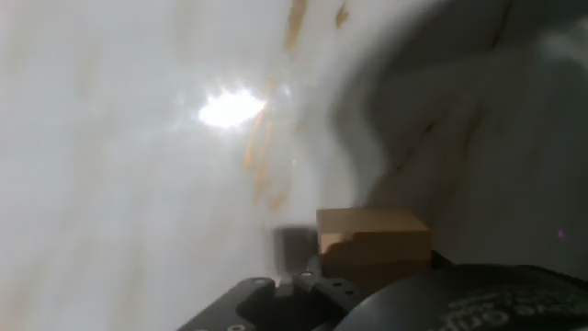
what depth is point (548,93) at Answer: Around 0.247 m.
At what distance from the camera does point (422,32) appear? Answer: Around 0.243 m.
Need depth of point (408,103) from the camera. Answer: Around 0.250 m.
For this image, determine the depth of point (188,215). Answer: Around 0.267 m.
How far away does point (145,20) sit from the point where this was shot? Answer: Around 0.246 m.
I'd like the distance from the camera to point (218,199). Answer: Around 0.264 m.
